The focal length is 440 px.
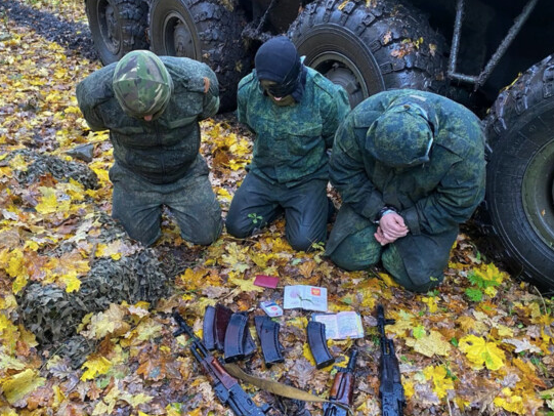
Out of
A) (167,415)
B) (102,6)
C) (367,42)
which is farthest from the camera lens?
(102,6)

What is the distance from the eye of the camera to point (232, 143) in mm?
5222

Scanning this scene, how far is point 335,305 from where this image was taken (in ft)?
10.7

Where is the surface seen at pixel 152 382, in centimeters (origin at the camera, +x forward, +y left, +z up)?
(264, 75, -105)

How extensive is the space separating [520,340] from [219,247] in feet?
7.69

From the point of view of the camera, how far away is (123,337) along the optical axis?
2.87 meters

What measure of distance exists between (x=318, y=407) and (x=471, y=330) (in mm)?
1245

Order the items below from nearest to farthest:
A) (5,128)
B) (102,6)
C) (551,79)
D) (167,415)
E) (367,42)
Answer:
(167,415)
(551,79)
(367,42)
(5,128)
(102,6)

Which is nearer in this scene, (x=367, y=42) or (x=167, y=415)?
(x=167, y=415)

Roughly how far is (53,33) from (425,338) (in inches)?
364

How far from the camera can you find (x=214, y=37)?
5.09m

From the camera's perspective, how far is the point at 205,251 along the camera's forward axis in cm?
380

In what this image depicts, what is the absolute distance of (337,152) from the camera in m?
3.34

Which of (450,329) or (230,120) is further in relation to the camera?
(230,120)

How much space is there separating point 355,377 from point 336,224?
4.25 ft

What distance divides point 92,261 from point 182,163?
108cm

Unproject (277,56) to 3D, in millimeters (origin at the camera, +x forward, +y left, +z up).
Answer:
(3067, 1, 1036)

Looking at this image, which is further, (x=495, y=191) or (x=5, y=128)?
(x=5, y=128)

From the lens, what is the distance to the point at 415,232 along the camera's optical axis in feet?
11.0

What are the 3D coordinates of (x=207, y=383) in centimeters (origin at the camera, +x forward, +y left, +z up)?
(266, 42, -106)

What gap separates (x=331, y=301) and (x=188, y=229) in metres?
1.36

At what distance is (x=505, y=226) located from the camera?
3.36 metres

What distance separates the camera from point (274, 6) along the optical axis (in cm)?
506
